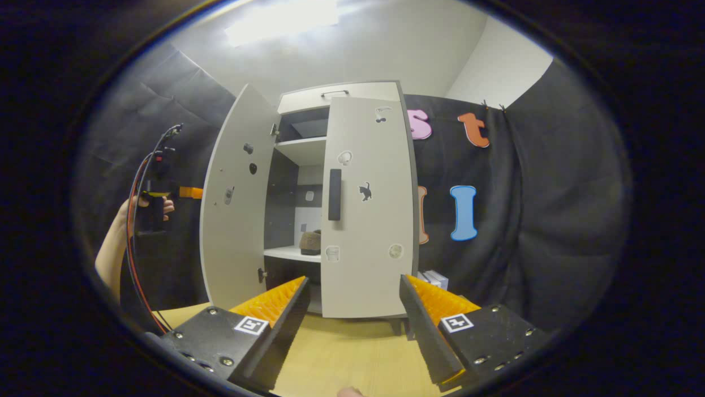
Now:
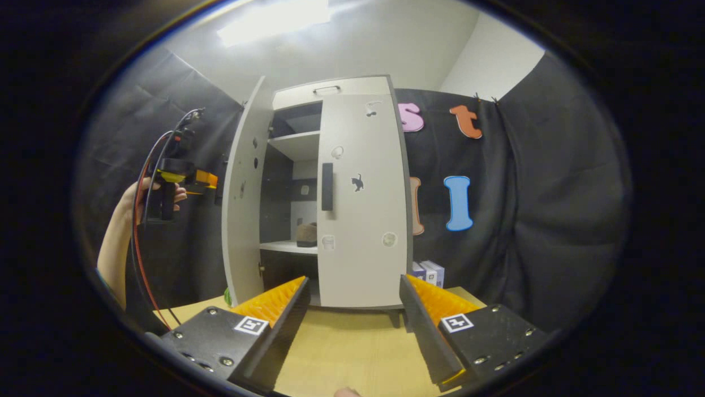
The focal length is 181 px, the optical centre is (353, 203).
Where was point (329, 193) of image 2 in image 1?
[336, 201]
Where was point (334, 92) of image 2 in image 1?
[342, 96]
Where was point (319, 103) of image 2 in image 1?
[327, 108]
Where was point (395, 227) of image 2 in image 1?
[402, 236]
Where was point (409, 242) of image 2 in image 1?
[415, 251]
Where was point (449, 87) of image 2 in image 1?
[457, 94]
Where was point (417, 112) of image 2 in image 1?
[425, 119]
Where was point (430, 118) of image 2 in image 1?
[438, 125]
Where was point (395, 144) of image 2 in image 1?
[403, 151]
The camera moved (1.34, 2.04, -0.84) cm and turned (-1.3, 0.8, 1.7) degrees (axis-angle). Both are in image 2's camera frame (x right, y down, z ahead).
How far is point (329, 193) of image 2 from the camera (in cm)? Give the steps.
Same point in image 1: (336, 201)
Lens distortion: small
Corrected for the turn = (336, 201) rotated by (1.3, -0.8, -1.7) degrees = (333, 197)
Shift in x = 333 - 329 = 4 px, too small to triangulate
Estimated depth ~ 43.8 cm
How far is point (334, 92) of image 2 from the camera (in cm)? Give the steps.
Same point in image 1: (342, 96)
Lens distortion: too large to triangulate
Estimated depth ~ 59.6 cm
